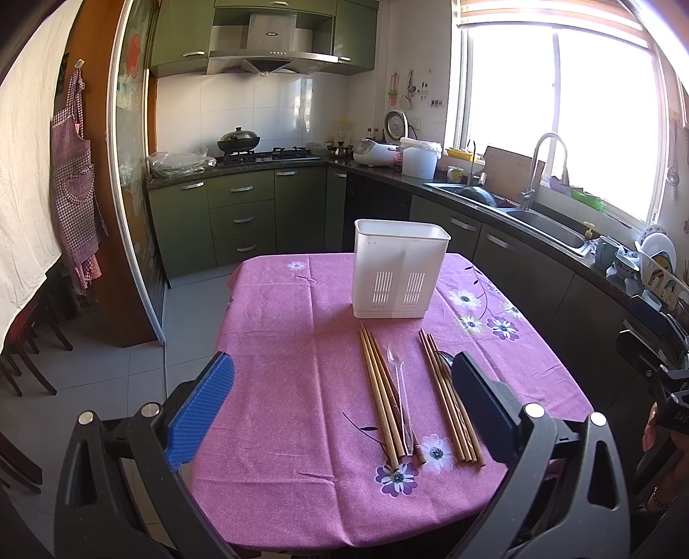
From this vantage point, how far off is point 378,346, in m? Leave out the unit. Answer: 0.396
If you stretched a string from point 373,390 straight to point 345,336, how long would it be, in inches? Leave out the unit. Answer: 4.4
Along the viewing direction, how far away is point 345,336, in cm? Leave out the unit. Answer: 41.3
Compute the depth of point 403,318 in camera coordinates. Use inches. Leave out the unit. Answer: 18.0
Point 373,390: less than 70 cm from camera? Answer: yes
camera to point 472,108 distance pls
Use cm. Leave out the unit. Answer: 134.5
